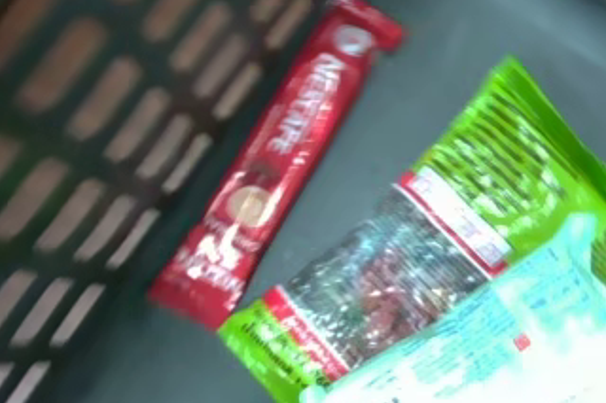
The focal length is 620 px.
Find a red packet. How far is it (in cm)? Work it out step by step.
Pixel: (201, 282)
Endpoints: (185, 312), (371, 7)
Apparent size = sqrt((371 - 185)**2 + (312 - 7)**2) = 357 px
True size ~ 15.5 cm
Distance from the camera = focal length * true size / apparent size = 620 * 15.5 / 357 = 26.9 cm
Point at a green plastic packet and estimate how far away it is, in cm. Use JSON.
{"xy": [508, 175], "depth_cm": 25.1}
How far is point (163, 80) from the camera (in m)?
0.197
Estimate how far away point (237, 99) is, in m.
0.252
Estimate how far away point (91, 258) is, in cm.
22.0
